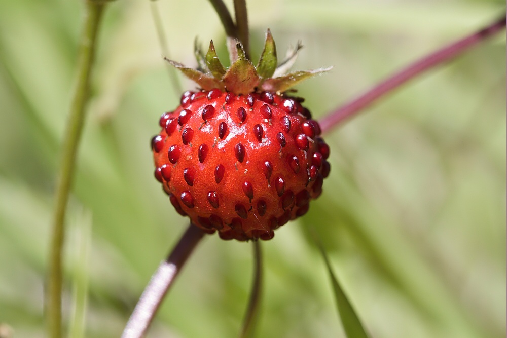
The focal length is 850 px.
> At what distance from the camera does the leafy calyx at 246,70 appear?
2.4 in
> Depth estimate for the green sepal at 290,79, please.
2.5 in
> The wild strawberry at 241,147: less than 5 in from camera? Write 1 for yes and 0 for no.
1
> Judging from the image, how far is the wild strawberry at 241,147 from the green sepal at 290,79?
0.3 in
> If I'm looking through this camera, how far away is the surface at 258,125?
2.3 in
